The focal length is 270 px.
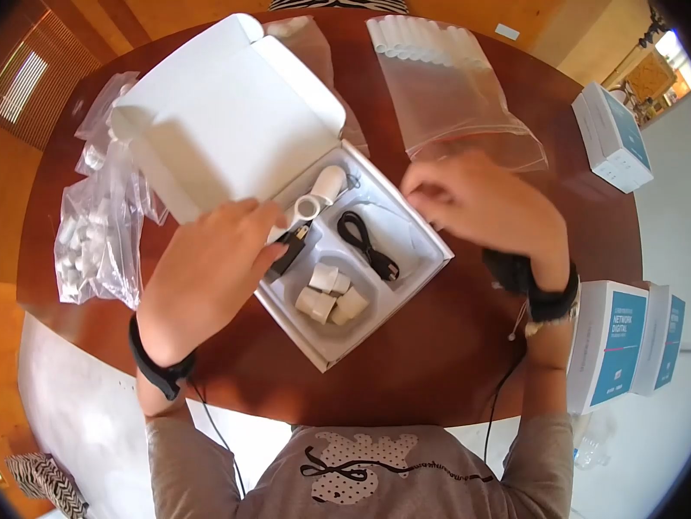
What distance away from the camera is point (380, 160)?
0.315 m

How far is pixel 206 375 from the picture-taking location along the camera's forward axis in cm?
28.4

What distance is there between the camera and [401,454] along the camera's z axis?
211 mm

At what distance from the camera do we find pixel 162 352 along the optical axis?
0.121 m

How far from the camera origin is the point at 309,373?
0.304 metres

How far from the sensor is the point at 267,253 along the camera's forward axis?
19.5 cm

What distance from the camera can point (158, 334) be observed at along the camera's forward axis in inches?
4.69

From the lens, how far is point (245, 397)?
29.1 centimetres

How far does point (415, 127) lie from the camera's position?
0.908 feet
